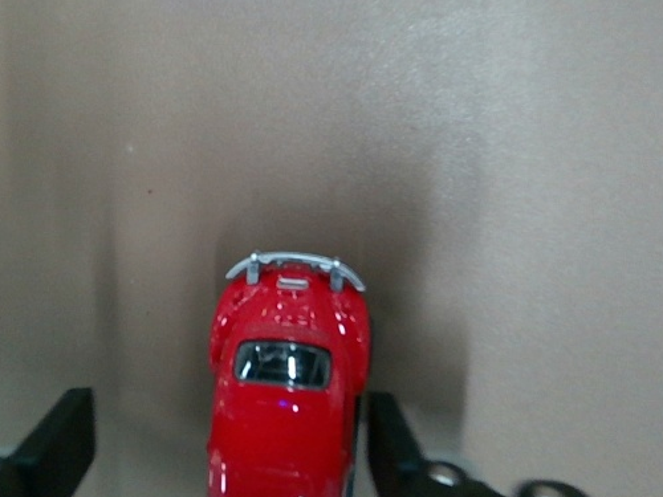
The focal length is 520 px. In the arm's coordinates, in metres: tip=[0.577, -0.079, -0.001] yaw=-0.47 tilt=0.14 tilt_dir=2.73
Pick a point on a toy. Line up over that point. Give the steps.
Toy: at (287, 432)
Where the gripper would land: (236, 408)
Offset right in the picture ≈ 0.020 m
Offset up in the picture ≈ 0.017 m (measured parallel to the ground, though from here the point appears below the landing spot)
Picture right, in the arm's axes = (cos(yaw), sin(yaw)) = (cos(-0.47), sin(-0.47)) = (0.892, -0.453)
Picture up, in the arm's axes = (-sin(yaw), cos(yaw)) = (0.453, 0.892)
Move = offset right × picture right + offset up × picture up = 0.020 × (0.892, -0.453) + 0.017 × (0.453, 0.892) = (0.026, 0.006) m
New position = tip + move = (0.577, -0.079) + (0.026, 0.006) = (0.603, -0.073) m
Length of the move = √(0.026² + 0.006²) = 0.027 m
Lined up before moving (within 0.02 m)? 0.027 ≥ 0.02, so no
